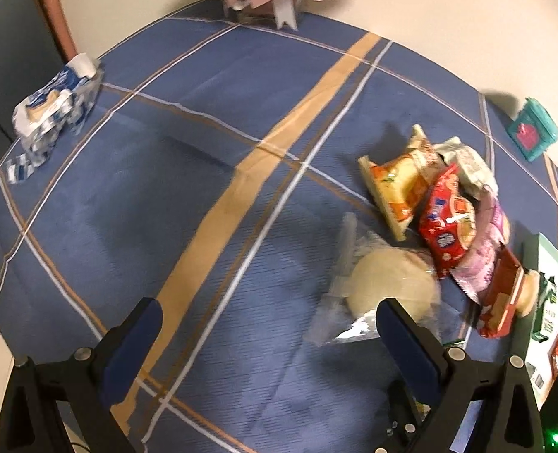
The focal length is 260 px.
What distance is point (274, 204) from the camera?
196 millimetres

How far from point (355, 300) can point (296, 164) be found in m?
0.12

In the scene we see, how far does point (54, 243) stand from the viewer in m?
0.17

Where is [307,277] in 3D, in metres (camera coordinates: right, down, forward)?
(0.021, 0.036, 0.176)

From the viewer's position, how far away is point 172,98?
24.3cm

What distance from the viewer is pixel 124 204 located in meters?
0.19

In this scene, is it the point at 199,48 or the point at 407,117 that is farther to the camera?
the point at 199,48

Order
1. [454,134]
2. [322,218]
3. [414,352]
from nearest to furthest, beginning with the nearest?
[414,352], [322,218], [454,134]

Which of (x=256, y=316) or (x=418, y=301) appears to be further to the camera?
(x=256, y=316)

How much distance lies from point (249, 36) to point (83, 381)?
43.0cm

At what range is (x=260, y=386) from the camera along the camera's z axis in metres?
0.14

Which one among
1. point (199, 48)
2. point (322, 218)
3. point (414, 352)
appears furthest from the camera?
point (199, 48)

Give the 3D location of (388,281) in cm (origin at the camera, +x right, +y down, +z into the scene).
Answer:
(6.4, 3.2, 13.5)

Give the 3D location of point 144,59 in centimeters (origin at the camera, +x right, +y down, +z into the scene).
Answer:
(-20.1, -25.5, 28.3)

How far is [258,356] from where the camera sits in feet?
0.50

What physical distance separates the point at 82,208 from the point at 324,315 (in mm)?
228

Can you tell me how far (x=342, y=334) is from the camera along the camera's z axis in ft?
0.45

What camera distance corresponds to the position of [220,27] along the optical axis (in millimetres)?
326

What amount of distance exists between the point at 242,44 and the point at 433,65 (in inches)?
13.17

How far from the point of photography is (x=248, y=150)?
0.21 metres

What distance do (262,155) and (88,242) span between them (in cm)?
17.2

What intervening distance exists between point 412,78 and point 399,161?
230 millimetres

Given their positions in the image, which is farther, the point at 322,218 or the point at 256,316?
the point at 322,218
